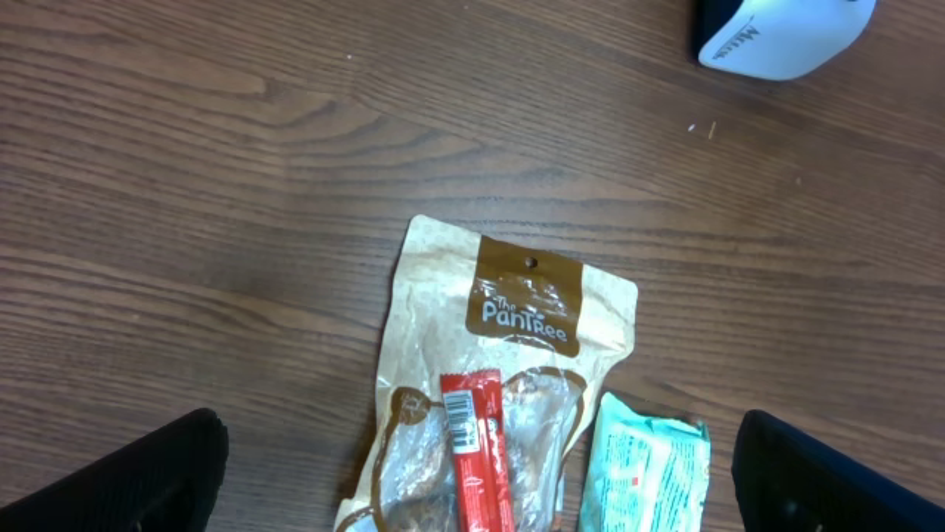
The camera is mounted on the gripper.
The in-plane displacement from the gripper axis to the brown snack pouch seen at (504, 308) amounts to 17 millimeters right and 68 millimeters down.
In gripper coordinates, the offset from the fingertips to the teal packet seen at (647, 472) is 104 millimeters right, 165 millimeters down and 134 millimeters forward.
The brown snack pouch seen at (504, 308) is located 178 millimeters from the end effector's fingertips.
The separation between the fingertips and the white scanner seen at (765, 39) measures 331 millimeters.
